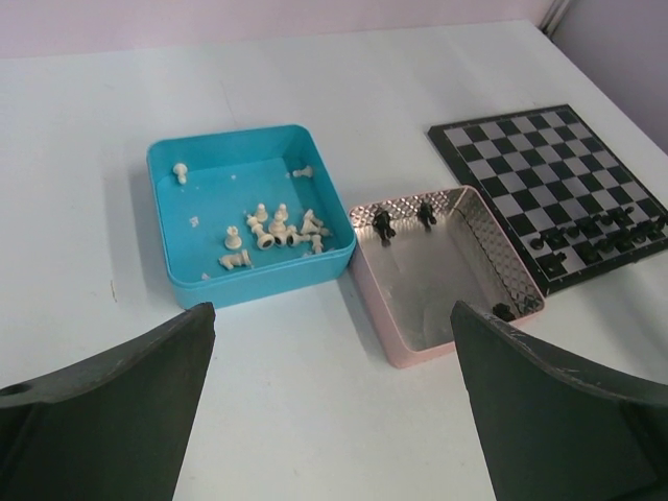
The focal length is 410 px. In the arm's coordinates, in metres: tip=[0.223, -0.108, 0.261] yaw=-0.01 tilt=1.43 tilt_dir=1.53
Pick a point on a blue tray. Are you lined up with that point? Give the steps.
Blue tray: pixel (240, 169)
Where the gripper would land if lowered straight down: (289, 418)
Gap right in the image ≈ -0.075 m
Gap up in the image ≈ 0.287 m
Image right, in the arm's axes = (cos(yaw), sin(yaw)) = (cos(-0.01), sin(-0.01)) = (1.000, -0.010)
Image up, in the arm's axes = (-sin(yaw), cos(yaw)) = (0.010, 1.000)
Move = gap right × image right + gap up × image up = -0.075 × (1.000, -0.010) + 0.287 × (0.010, 1.000) = (-0.072, 0.288) m
Goal = tip + move = (0.223, -0.108) + (-0.072, 0.288) = (0.151, 0.180) m
Length of the move = √((-0.072)² + 0.288²) = 0.297 m
Lined up (within 0.02 m)? 0.297 ≥ 0.02, so no
